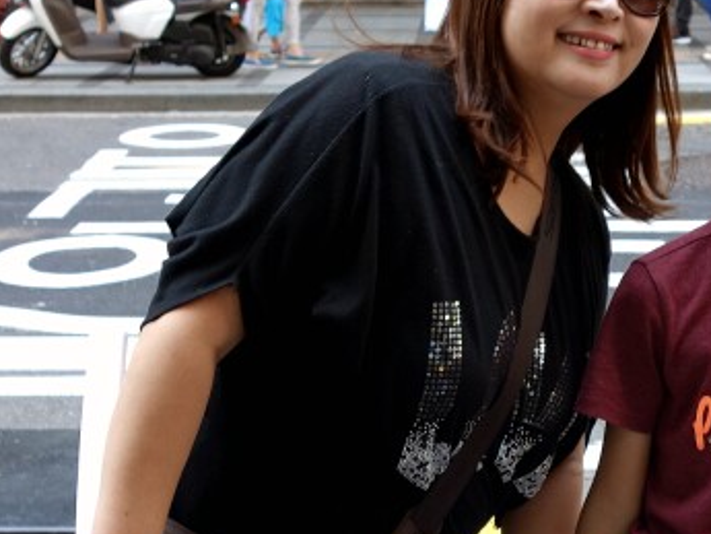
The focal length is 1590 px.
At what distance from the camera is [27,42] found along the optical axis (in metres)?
12.1

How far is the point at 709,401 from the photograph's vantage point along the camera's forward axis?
1.85 metres

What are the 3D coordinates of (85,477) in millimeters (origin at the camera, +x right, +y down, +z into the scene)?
(-306, 239, 1810)

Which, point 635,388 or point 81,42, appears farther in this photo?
point 81,42

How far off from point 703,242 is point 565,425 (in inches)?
10.9

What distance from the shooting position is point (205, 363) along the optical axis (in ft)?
5.37

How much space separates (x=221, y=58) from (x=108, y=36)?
901 mm

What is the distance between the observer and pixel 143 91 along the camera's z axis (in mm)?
11539

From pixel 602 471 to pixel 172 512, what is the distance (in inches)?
21.1

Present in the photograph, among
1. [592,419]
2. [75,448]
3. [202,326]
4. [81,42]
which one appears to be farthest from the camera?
[81,42]

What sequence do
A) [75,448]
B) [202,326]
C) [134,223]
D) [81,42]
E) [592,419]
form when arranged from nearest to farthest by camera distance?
[202,326]
[592,419]
[75,448]
[134,223]
[81,42]

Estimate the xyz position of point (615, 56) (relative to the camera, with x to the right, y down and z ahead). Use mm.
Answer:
(290, -234, 1771)

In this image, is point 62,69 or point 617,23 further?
point 62,69

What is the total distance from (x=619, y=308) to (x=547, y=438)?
177 millimetres

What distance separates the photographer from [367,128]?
163 centimetres

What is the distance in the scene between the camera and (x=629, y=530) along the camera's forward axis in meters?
1.96

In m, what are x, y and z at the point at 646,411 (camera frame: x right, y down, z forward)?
(0.35, 0.17, 1.87)

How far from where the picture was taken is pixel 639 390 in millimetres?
1859

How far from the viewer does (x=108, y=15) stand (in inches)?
479

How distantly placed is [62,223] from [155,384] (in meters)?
6.53

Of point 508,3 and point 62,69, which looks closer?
point 508,3

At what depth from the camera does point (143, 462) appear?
1.65 m

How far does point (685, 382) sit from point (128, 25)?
10390 mm
